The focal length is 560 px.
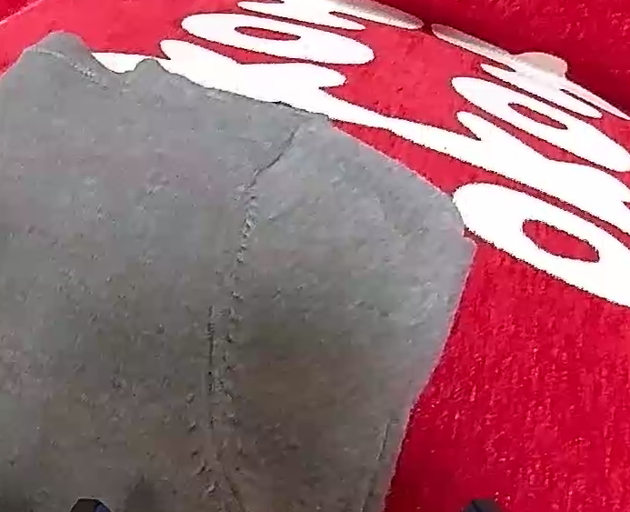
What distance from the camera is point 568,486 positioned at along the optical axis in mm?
185

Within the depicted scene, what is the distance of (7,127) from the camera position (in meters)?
0.216

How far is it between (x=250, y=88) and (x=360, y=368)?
0.216m

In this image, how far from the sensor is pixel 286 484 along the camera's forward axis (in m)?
0.133

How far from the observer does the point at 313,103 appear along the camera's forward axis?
1.046ft

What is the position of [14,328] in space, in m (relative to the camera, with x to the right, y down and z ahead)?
(-0.091, 0.019, 0.152)

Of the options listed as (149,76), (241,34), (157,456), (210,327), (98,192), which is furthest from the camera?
(241,34)

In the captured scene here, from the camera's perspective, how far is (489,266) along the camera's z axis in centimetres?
25.0

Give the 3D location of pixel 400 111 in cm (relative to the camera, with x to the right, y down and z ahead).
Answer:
(5.1, -8.8, 32.9)

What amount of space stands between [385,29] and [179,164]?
284 millimetres

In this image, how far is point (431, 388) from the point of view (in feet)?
0.669

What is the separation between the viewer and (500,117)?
0.353 meters

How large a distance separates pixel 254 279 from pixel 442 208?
0.082 m

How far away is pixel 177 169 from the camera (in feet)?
0.687

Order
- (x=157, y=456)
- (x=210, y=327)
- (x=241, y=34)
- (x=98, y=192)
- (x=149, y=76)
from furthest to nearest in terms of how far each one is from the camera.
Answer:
(x=241, y=34) > (x=149, y=76) > (x=98, y=192) > (x=210, y=327) > (x=157, y=456)

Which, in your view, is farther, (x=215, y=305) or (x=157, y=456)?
(x=215, y=305)

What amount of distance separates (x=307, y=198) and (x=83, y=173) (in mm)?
86

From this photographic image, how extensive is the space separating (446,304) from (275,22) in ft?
1.000

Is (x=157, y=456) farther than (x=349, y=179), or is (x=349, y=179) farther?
(x=349, y=179)

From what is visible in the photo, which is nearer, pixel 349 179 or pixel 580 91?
pixel 349 179

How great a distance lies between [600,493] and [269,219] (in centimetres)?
16.4

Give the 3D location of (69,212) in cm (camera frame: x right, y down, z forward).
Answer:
(-8.6, -1.8, 18.5)

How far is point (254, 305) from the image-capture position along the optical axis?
168 mm
